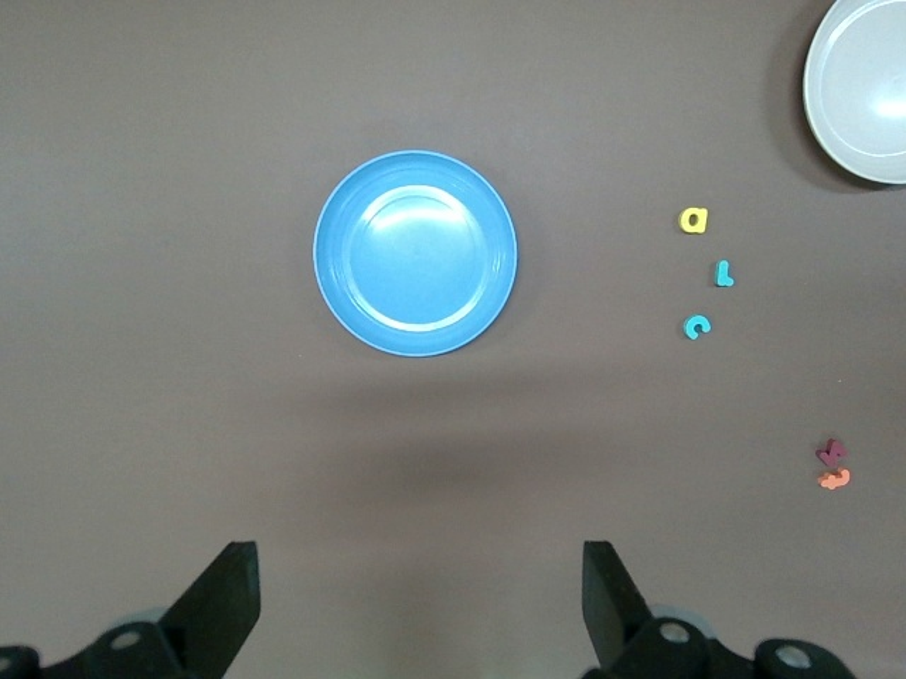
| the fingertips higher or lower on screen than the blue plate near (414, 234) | lower |
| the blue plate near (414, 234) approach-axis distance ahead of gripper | 39 cm |
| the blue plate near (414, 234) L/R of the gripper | left |
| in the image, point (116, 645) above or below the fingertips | below |
